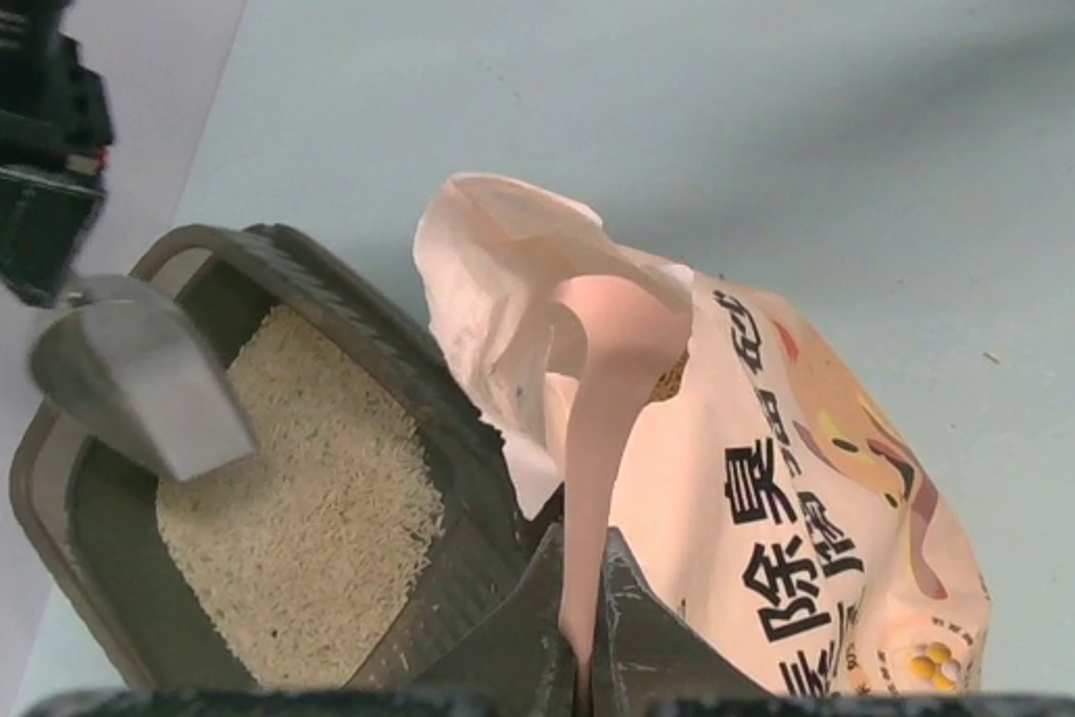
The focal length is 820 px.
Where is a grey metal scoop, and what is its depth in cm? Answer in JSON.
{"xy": [119, 359], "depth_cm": 42.4}
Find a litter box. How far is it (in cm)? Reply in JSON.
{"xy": [82, 501], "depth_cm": 53.0}
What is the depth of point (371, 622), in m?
0.485
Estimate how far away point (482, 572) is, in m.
0.383
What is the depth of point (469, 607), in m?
0.381
